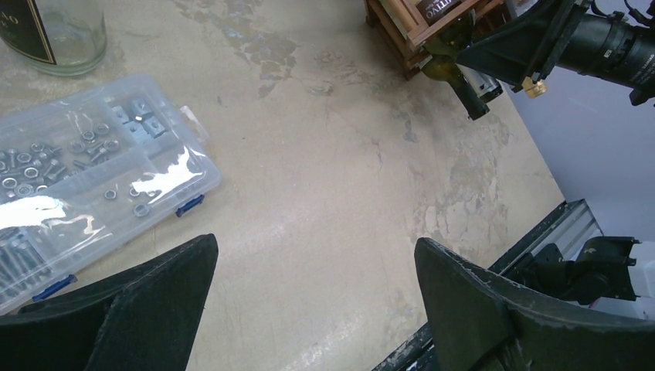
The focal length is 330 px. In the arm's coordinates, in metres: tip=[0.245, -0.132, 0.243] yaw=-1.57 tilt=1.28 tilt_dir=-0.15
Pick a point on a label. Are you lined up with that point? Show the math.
Label: pixel (23, 35)
Spot straight below the gripper: (221, 290)
Error right in the image: about -0.196 m
Error up in the image: about 0.187 m
Image right, in the arm's axes = (cos(yaw), sin(yaw)) = (cos(-1.57), sin(-1.57)) = (0.001, -1.000)
Image up, in the arm's axes = (-sin(yaw), cos(yaw)) = (1.000, 0.001)
Move = error right * image right + error up * image up = -0.196 * (0.001, -1.000) + 0.187 * (1.000, 0.001) = (0.187, 0.196) m
New position = tip + move = (0.245, -0.132) + (0.187, 0.196) = (0.432, 0.064) m
Length of the move = sqrt(0.187^2 + 0.196^2) = 0.271 m
Lined up (within 0.02 m)? 0.271 >= 0.02, so no
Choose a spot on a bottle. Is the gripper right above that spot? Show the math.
Bottle: pixel (51, 28)
Spot straight below the gripper: (221, 290)
Error right in the image: about -0.177 m
Error up in the image: about 0.191 m
Image right, in the arm's axes = (cos(yaw), sin(yaw)) = (cos(-1.57), sin(-1.57)) = (0.001, -1.000)
Image up, in the arm's axes = (-sin(yaw), cos(yaw)) = (1.000, 0.001)
Move = error right * image right + error up * image up = -0.177 * (0.001, -1.000) + 0.191 * (1.000, 0.001) = (0.191, 0.177) m
New position = tip + move = (0.245, -0.132) + (0.191, 0.177) = (0.436, 0.045) m
Length of the move = sqrt(0.191^2 + 0.177^2) = 0.260 m
Lined up (within 0.02 m)? 0.260 >= 0.02, so no
